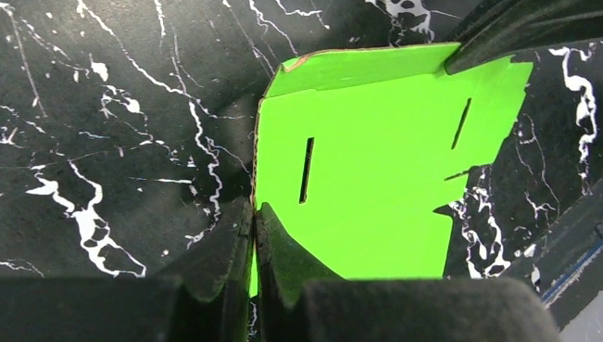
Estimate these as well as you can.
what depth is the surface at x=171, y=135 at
I'd estimate 7.9 inches.

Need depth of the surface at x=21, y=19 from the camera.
The camera is 6.2 inches from the surface at x=21, y=19.

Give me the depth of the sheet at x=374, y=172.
Estimated at 8.4 inches.

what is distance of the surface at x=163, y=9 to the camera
Its depth is about 7.2 inches.

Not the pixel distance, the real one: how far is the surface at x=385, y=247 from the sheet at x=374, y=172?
Straight line: 2.4 inches.

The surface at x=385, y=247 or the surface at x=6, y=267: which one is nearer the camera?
The surface at x=6, y=267, it seems.

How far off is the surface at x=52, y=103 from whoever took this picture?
6.7 inches.

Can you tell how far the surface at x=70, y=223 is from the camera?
7.4 inches.

